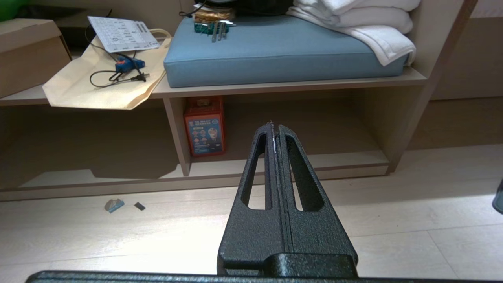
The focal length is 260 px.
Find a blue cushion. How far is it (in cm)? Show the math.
Position in the image: (276, 49)
Opposite edges: (167, 53), (364, 43)
Size in the image = sqrt((364 - 167)^2 + (53 - 43)^2) = 197 px
Physical size ≈ 56.8 cm
Depth = focal length * physical size / size in the image = 260 * 56.8 / 197 = 75.0 cm
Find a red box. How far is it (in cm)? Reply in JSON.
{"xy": [203, 115], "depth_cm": 91.3}
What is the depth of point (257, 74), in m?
0.728
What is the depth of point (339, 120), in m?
1.186
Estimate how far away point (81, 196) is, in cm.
95.8
